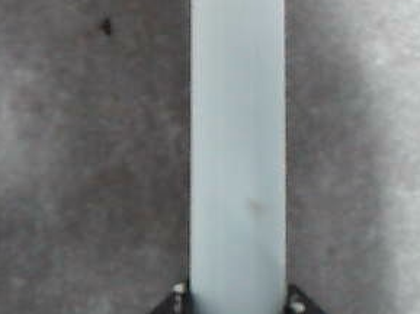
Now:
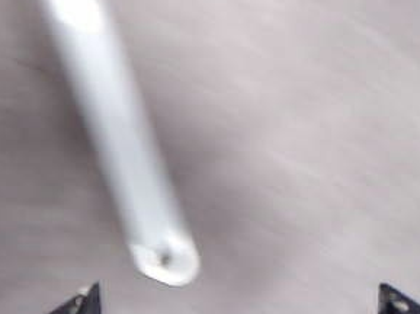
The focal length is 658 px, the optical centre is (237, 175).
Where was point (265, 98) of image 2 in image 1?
out of view
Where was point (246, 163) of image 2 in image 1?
out of view
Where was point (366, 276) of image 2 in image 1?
out of view
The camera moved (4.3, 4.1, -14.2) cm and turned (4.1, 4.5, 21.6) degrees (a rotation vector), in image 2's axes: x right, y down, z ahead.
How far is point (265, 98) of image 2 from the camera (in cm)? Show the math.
In image 1: out of view, so can't triangulate
Depth by eye ~ 30.6 cm
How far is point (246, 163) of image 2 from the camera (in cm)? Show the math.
In image 1: out of view, so can't triangulate
Depth by eye ~ 29.5 cm
